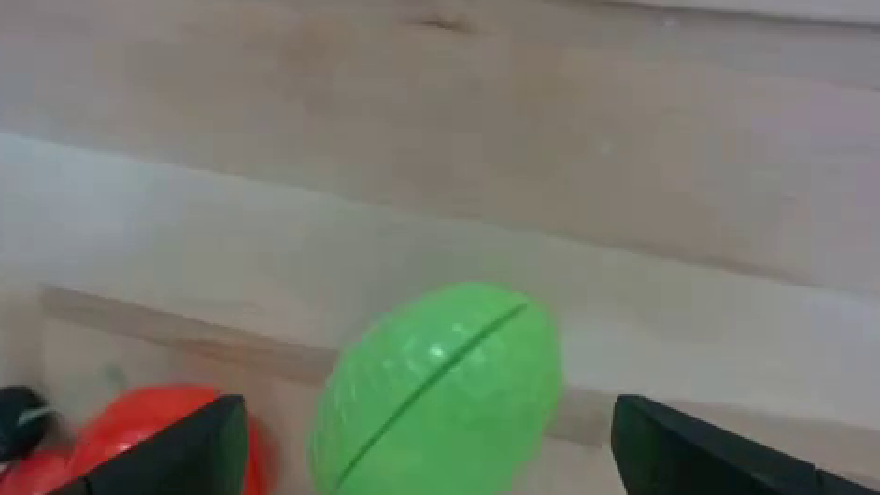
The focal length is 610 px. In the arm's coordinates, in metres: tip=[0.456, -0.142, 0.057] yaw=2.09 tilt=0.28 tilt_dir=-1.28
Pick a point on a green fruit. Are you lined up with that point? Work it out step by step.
Green fruit: pixel (440, 396)
Going straight down, the gripper lands at: (462, 387)
Gap right in the image ≈ -0.005 m
Gap up in the image ≈ -0.002 m
Image right, in the arm's axes = (cos(yaw), sin(yaw)) = (cos(2.09), sin(2.09)) = (-0.496, 0.868)
Image up, in the arm's axes = (-sin(yaw), cos(yaw)) = (-0.868, -0.496)
Move = gap right × image right + gap up × image up = -0.005 × (-0.496, 0.868) + (-0.002) × (-0.868, -0.496) = (0.004, -0.003) m
New position = tip + move = (0.456, -0.142) + (0.004, -0.003) = (0.460, -0.145) m
Distance to move = √(0.004² + (-0.003)²) = 0.005 m
Lined up (within 0.02 m)? 0.005 < 0.02, so yes
